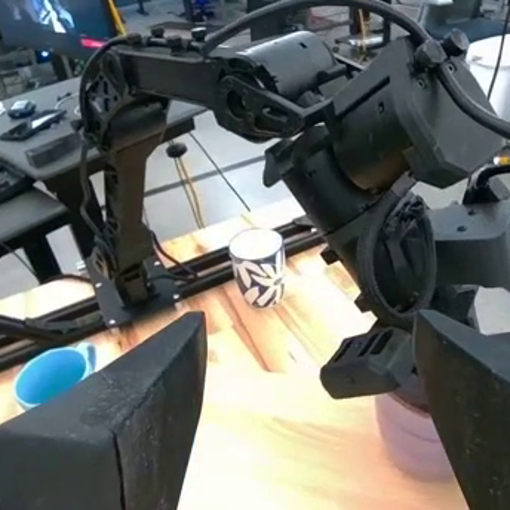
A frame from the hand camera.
the light wooden board at pixel (289, 451) up/down from approach axis (gripper frame) (mm; use signs: + is down):
256
range to the light wooden board at pixel (289, 451) (mm):
415
